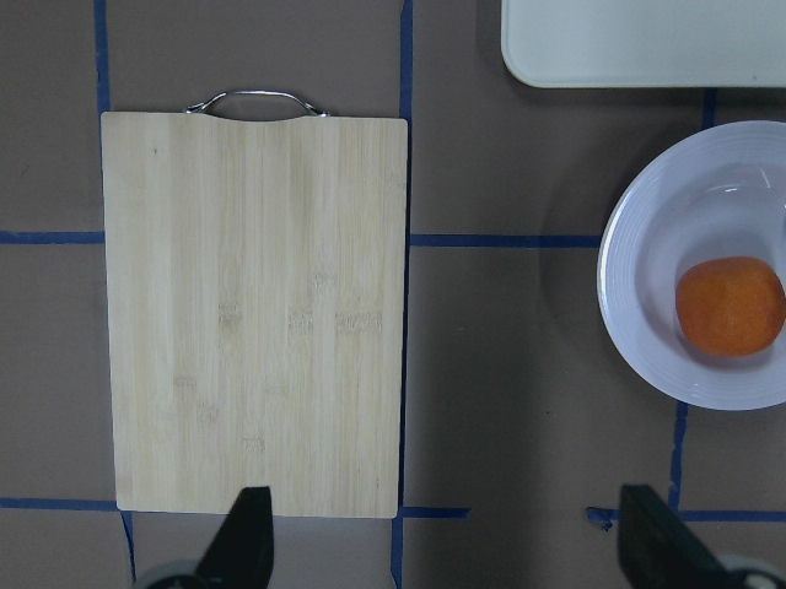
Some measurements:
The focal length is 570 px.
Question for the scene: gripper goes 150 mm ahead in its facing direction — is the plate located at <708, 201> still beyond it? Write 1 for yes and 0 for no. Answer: 1
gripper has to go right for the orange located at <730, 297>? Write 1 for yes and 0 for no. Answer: 1
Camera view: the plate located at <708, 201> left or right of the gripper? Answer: Right for the plate located at <708, 201>.
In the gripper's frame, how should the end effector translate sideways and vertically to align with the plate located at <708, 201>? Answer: Go 9.2 in to the right and 3.9 in up.
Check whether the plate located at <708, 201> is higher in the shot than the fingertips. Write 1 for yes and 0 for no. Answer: 1.
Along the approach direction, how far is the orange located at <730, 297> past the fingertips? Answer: Close to 10.2 in.
